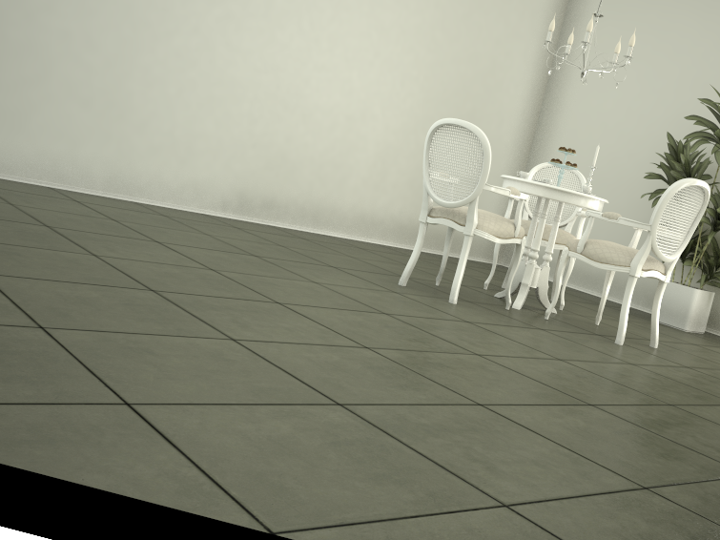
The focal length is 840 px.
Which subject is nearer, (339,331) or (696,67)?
(339,331)

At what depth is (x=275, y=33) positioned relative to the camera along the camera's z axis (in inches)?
261

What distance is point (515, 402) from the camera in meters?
2.87

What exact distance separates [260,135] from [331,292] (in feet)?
9.43

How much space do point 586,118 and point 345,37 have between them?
9.08 feet

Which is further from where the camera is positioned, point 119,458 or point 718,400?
point 718,400

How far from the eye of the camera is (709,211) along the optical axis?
647cm

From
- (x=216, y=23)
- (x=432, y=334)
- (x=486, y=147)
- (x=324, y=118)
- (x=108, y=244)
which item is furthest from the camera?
(x=324, y=118)

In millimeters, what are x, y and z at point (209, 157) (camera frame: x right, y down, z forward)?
(-1172, -874, 6562)

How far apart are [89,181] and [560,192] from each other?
3.28 metres

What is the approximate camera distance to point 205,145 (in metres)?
6.52

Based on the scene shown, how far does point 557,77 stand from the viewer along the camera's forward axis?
866cm

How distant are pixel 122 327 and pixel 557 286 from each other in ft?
10.9

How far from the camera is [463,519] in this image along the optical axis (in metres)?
1.74

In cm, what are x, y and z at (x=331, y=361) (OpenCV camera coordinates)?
(-9, 30, 281)

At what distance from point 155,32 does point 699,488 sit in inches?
196

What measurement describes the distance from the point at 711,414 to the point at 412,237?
4.78m

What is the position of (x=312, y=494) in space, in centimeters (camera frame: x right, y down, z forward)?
(-9, 44, 168)

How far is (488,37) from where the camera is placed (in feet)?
26.5

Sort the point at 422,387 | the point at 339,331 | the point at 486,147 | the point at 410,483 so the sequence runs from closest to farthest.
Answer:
the point at 410,483 < the point at 422,387 < the point at 339,331 < the point at 486,147

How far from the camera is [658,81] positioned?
7752 mm

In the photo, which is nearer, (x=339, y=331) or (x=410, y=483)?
(x=410, y=483)

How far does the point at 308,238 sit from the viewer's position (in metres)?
6.68
